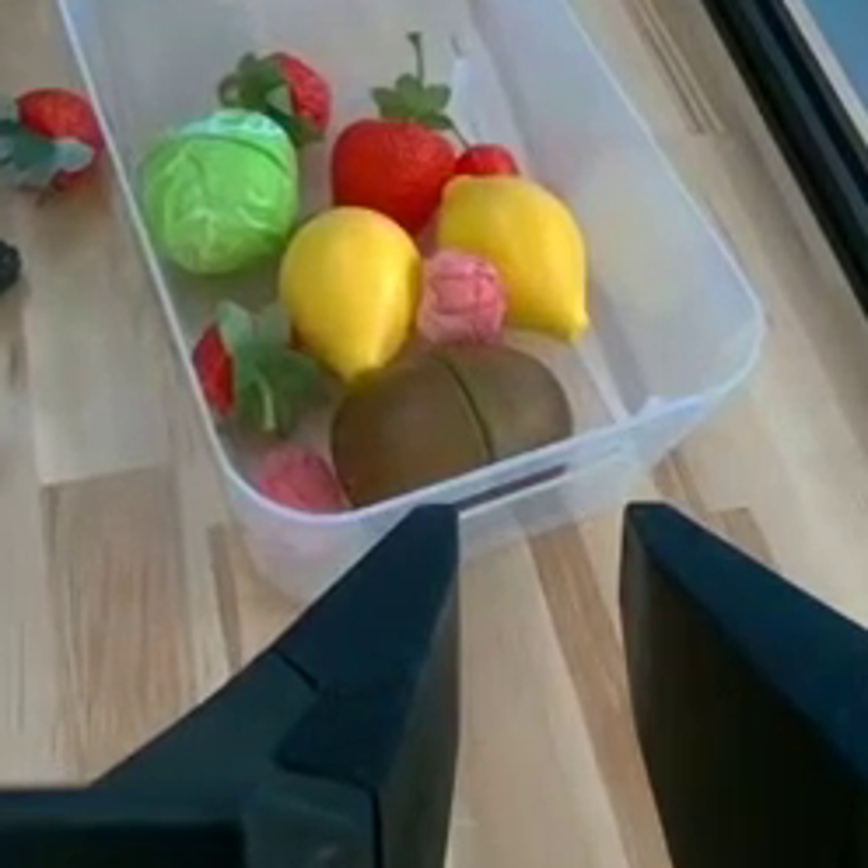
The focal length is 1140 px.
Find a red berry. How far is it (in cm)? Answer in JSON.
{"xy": [484, 159], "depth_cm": 36.1}
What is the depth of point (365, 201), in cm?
35.6
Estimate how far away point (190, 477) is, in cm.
32.8
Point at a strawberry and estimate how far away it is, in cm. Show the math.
Pixel: (274, 85)
Endpoints: (236, 68), (328, 119)
Span in the image = √((328 − 236)² + (119 − 68)²) = 105 px
Real span ≈ 3.3 cm
Depth = focal length × real span ÷ span in the image = 1140 × 3.3 ÷ 105 = 35.8 cm
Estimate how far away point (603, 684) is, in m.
0.31
